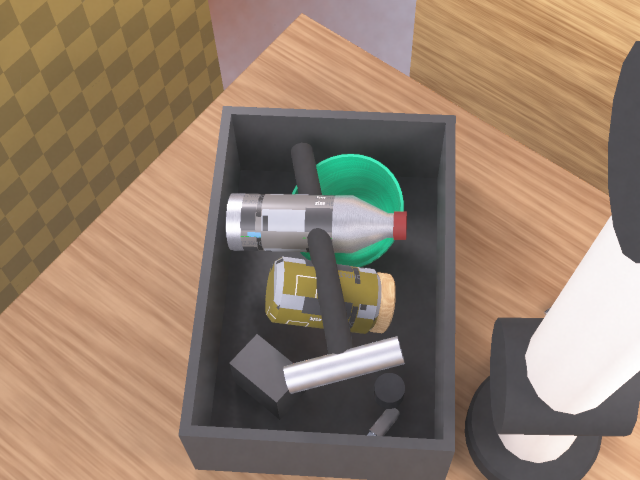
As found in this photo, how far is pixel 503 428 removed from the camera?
881mm

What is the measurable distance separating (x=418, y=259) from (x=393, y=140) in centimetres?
14.0

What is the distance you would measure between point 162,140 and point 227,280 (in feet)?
1.778

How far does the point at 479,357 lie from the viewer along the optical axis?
110.5 centimetres

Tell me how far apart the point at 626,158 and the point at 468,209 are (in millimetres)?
704

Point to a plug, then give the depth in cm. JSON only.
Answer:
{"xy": [384, 422], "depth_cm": 105.4}

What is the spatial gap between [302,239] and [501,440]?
0.289 metres

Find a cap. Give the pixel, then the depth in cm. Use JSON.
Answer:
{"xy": [389, 390], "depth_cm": 104.4}

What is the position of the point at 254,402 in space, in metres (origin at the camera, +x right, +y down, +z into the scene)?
(-0.071, 0.175, 1.083)

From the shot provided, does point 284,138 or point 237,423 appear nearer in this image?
point 237,423

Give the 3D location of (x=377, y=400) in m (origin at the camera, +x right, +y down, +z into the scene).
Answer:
(0.060, 0.169, 1.053)

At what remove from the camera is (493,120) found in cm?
179.8

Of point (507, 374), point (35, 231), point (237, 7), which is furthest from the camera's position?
point (237, 7)

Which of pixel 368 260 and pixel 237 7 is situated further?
pixel 237 7

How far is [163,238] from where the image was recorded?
1.184 m

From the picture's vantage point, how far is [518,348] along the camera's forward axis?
2.846 feet

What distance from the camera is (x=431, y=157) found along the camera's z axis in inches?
46.10

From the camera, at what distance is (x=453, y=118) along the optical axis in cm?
111.0

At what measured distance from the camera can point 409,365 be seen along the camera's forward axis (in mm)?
1099
